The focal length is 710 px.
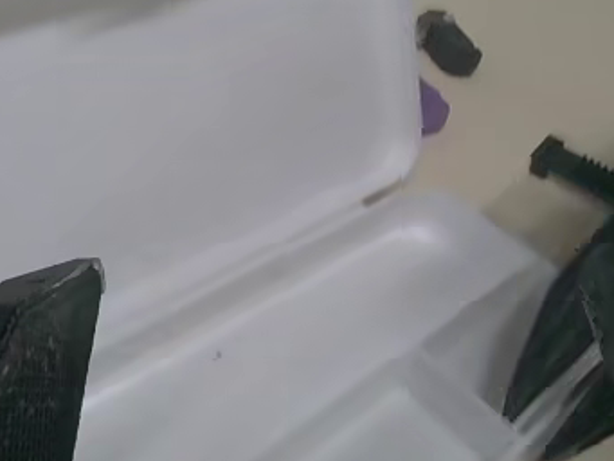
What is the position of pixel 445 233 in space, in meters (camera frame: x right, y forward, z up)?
(0.049, 0.257, -0.001)

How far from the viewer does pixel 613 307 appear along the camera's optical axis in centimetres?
9.1

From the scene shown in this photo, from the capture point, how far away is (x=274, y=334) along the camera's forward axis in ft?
0.690

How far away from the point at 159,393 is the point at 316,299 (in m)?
0.058

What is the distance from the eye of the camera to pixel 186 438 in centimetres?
18.1

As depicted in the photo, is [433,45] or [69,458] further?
[433,45]

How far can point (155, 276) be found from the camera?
0.655 ft

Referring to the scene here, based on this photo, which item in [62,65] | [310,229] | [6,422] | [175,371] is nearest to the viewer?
[6,422]

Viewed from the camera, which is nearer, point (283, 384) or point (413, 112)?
point (283, 384)

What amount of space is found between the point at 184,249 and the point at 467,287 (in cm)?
9.5

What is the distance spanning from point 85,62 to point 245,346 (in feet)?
0.296

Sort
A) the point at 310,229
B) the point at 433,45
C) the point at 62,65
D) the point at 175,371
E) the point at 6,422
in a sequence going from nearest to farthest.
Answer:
the point at 6,422
the point at 62,65
the point at 175,371
the point at 310,229
the point at 433,45

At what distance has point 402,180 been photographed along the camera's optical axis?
27.6 centimetres

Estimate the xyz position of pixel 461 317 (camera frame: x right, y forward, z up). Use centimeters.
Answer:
(4.8, 22.8, -2.8)

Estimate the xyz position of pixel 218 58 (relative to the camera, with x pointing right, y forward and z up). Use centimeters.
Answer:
(-2.3, 18.7, 4.5)

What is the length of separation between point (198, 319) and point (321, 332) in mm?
36

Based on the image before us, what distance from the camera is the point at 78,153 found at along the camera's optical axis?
16.8cm

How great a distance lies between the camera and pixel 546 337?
0.639ft

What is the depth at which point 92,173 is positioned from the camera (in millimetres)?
173

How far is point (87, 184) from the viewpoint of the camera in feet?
0.566

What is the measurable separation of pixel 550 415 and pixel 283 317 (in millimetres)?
79

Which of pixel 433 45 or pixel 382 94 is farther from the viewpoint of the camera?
pixel 433 45

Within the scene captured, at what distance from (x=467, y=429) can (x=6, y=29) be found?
0.152 metres
